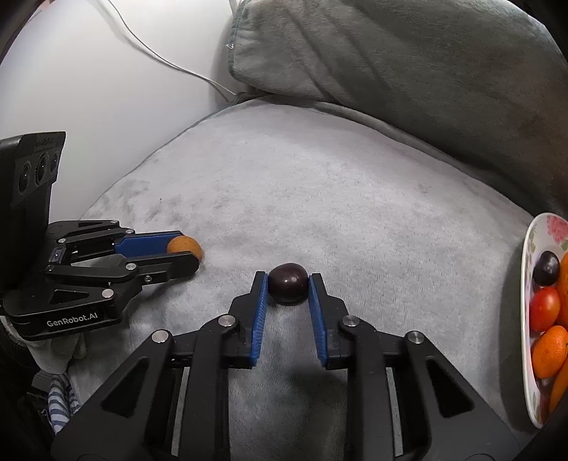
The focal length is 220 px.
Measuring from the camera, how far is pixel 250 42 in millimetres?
252

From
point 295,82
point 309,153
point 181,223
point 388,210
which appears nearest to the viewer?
point 388,210

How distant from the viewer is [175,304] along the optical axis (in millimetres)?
132

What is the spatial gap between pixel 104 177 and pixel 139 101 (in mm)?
136

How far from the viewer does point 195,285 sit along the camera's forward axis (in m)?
0.141

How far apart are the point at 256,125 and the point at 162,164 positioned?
145 mm

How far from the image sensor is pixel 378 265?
12.8 centimetres

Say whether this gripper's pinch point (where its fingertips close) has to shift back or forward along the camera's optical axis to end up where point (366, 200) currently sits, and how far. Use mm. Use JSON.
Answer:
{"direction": "forward", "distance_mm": 33}

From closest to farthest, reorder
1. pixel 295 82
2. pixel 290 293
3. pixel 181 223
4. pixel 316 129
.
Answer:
pixel 290 293 < pixel 181 223 < pixel 316 129 < pixel 295 82

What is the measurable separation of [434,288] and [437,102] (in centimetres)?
16.7

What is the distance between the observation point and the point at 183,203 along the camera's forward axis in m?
0.201

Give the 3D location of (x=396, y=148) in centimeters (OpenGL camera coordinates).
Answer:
(11.7, 8.0, -19.9)

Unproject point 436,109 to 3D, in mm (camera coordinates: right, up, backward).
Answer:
(146, 110, -151)

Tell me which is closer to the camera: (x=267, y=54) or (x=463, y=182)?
(x=463, y=182)

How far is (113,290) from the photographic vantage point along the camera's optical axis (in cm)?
8.5

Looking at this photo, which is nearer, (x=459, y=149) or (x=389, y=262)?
(x=389, y=262)

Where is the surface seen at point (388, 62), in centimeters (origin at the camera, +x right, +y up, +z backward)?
(10.2, 16.0, -15.5)

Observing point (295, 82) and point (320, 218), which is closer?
point (320, 218)

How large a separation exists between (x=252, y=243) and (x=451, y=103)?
0.711ft

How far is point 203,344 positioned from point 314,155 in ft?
0.632

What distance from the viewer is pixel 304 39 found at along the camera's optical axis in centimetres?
21.1

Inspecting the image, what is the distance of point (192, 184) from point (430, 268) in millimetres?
230

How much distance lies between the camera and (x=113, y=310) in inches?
3.13

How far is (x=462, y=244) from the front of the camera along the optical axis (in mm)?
120

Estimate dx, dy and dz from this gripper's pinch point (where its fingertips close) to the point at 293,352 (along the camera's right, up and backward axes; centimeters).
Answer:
(0.3, -3.4, 2.4)

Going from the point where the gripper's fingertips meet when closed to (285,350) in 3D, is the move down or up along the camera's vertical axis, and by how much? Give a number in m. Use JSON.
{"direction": "down", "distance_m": 0.034}

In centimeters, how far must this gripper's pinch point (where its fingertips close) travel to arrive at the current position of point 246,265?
3.3
